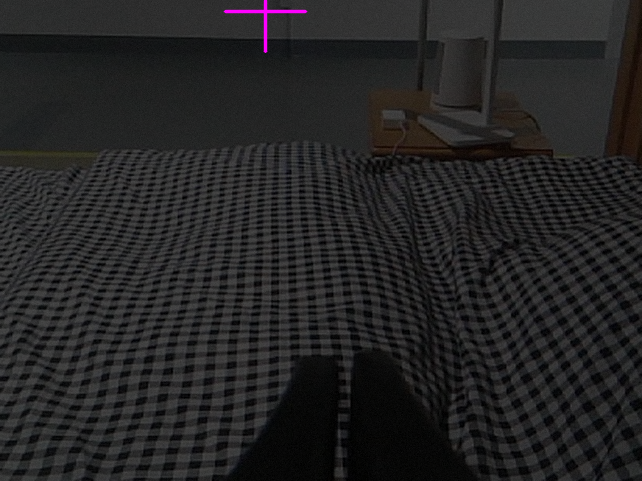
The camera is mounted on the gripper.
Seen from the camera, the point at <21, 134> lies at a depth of 129.0 inches.
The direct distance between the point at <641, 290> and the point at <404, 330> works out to 9.9 inches.
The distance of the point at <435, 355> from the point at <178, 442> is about 12.2 inches.
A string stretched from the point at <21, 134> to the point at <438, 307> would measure 108.9 inches.
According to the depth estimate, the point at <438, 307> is 37.5 inches from the camera.
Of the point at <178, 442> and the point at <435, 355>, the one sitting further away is the point at <435, 355>.
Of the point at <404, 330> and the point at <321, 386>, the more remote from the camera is the point at <404, 330>.
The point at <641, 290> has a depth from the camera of 31.2 inches.
